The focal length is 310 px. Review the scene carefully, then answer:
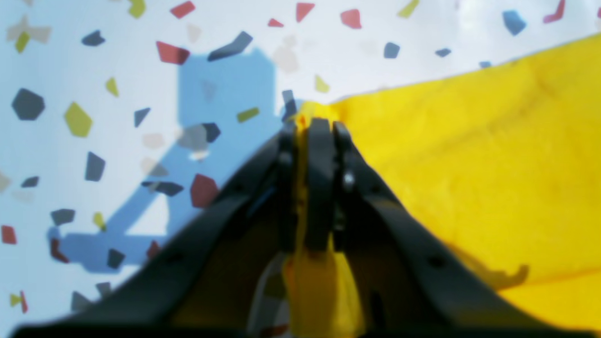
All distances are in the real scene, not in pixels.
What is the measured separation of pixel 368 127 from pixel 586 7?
0.096 meters

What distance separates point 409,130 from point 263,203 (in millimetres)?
62

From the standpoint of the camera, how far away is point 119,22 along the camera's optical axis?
13.0 cm

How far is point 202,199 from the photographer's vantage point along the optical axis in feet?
0.423

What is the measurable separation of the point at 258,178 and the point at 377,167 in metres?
0.048

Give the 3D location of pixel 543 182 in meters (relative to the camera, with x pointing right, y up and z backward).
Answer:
(0.091, -0.005, -0.110)

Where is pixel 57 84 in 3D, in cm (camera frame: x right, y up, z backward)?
(-10.4, 3.7, -13.4)

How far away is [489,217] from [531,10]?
0.082 meters

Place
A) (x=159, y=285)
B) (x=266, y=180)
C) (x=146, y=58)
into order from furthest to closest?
(x=146, y=58), (x=266, y=180), (x=159, y=285)

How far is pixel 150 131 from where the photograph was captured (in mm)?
130

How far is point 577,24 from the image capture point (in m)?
0.111

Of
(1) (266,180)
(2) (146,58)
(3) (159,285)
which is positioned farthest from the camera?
(2) (146,58)

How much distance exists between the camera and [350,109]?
11.9 centimetres

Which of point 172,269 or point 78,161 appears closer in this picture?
point 172,269

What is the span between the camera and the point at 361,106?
118 mm

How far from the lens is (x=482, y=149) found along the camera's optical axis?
0.111 metres

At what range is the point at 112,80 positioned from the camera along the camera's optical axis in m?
0.131

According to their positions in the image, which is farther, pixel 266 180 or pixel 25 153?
pixel 25 153

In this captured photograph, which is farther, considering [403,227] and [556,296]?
[556,296]

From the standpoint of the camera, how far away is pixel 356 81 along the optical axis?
0.397ft

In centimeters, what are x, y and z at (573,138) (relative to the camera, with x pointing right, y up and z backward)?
(10.1, 1.1, -10.7)

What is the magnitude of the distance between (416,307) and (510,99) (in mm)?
91

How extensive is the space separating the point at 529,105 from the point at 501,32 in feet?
0.102
